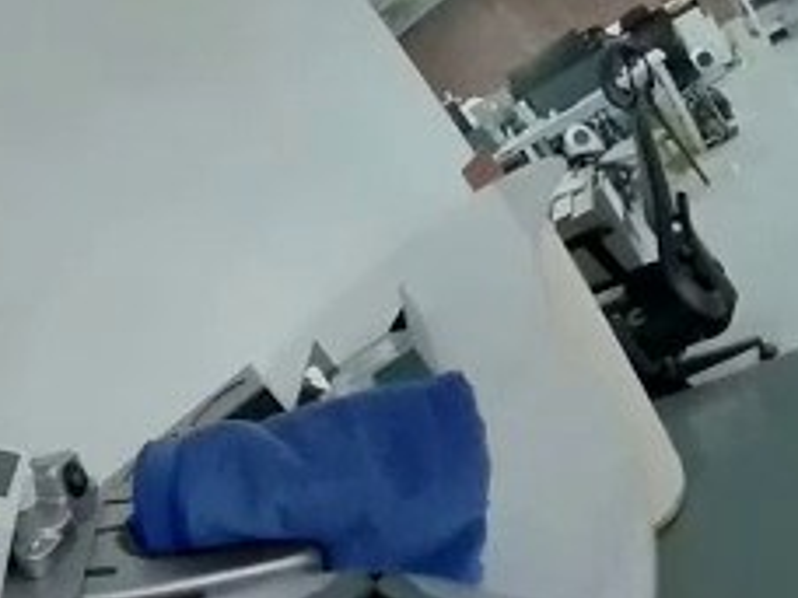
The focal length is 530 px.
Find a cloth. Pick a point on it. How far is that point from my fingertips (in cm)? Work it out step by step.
Where the fingertips would meet: at (343, 571), depth ~ 10.7 cm
Cloth: at (379, 477), depth ~ 22.6 cm
Ahead = object depth - fingertip depth = 22.6 - 10.7 = 11.9 cm
Right of the fingertips ~ 0.9 cm
Down from the fingertips ~ 1.5 cm
Straight-line distance = sqrt(ahead**2 + right**2 + down**2) = sqrt(11.9**2 + 0.9**2 + 1.5**2) = 12.0 cm
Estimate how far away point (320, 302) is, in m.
1.09
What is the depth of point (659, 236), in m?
1.25
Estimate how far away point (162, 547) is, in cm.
21.3
